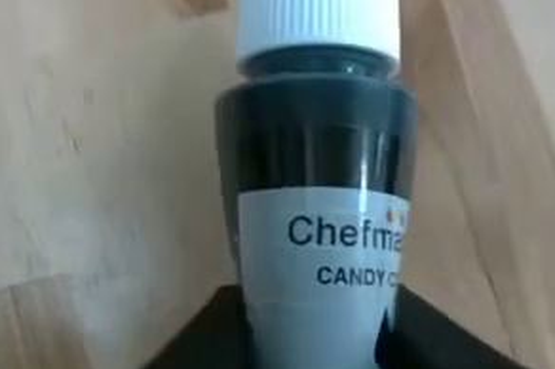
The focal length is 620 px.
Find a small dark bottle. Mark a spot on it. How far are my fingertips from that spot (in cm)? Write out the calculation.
Where the fingertips would meet: at (324, 318), depth ≈ 10.9 cm
Small dark bottle: at (314, 122), depth ≈ 8.6 cm
Forward = object depth - fingertip depth = 8.6 - 10.9 = -2.3 cm
Right of the fingertips ≈ -0.4 cm
Down from the fingertips ≈ -3.1 cm
Total distance = √(forward² + right² + down²) = √((-2.3)² + (-0.4)² + (-3.1)²) = 3.9 cm
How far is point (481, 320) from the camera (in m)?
0.127
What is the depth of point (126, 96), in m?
0.125
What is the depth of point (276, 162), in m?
0.088
